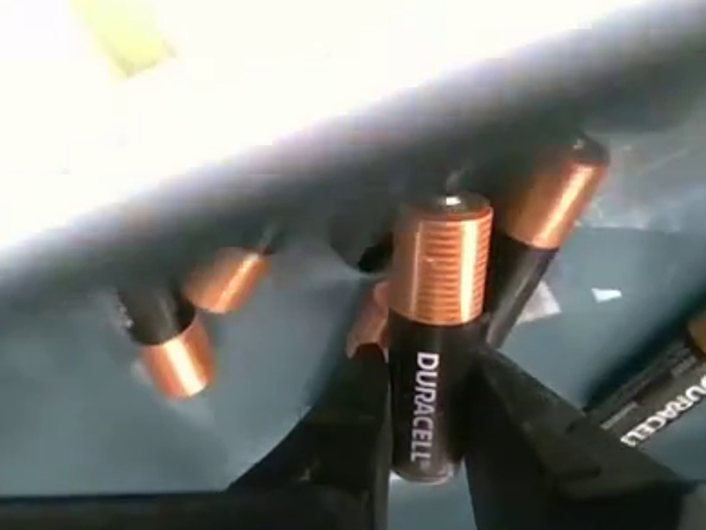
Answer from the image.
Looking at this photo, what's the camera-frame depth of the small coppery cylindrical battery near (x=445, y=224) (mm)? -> 86 mm
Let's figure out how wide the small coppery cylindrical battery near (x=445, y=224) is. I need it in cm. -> 1.4 cm
